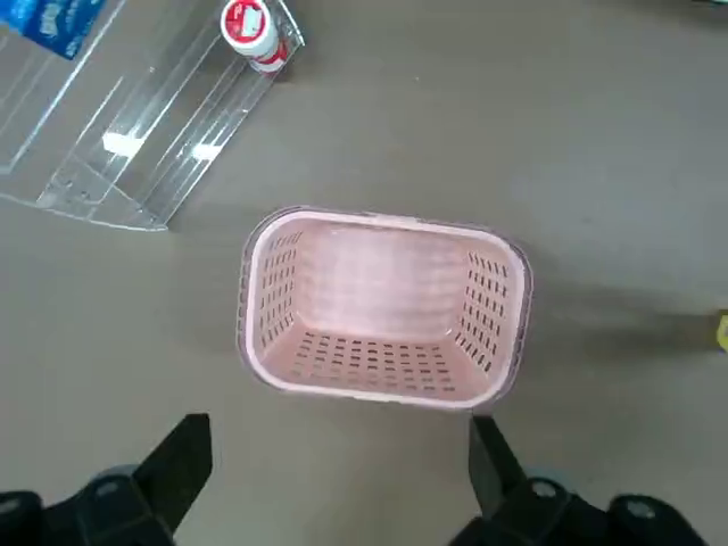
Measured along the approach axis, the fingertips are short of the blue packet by 9 inches.
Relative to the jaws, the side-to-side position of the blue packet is 10 inches to the left.
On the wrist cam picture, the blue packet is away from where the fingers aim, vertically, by 9 inches up.
